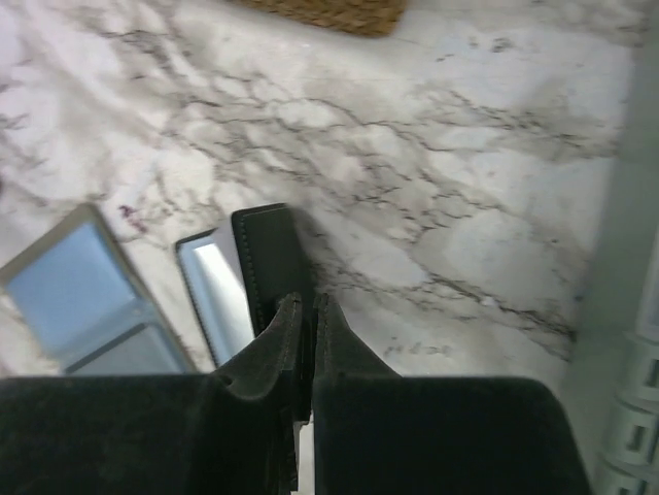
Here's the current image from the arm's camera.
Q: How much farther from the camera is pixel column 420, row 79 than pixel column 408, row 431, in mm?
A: 183 mm
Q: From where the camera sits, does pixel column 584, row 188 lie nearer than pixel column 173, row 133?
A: yes
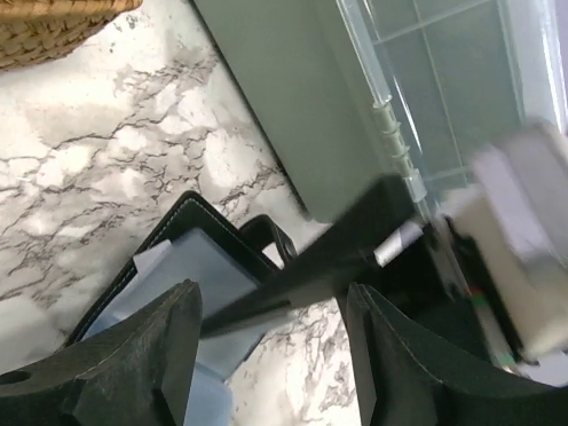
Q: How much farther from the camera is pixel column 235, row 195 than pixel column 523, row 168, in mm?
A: 212 mm
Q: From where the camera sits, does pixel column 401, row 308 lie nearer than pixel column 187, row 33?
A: yes
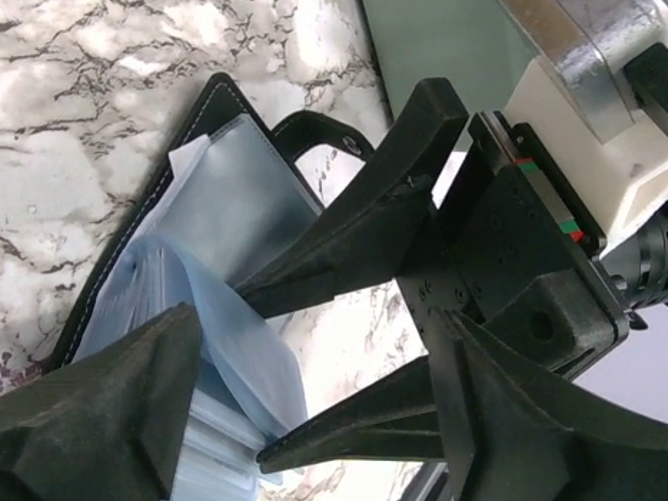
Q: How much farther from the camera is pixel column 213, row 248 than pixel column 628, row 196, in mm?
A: 79 mm
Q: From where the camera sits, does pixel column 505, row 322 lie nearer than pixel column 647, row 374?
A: yes
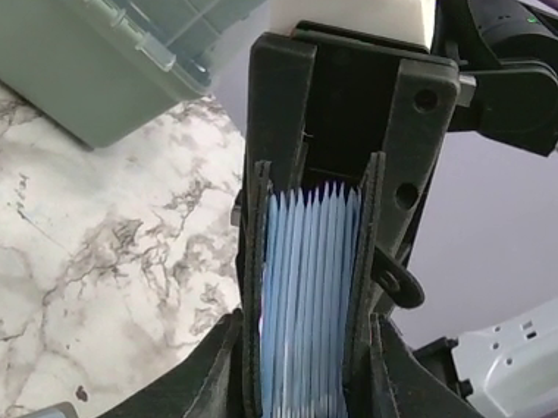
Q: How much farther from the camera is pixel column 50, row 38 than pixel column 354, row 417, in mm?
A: 291 mm
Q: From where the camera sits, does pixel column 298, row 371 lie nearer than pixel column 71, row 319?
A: yes
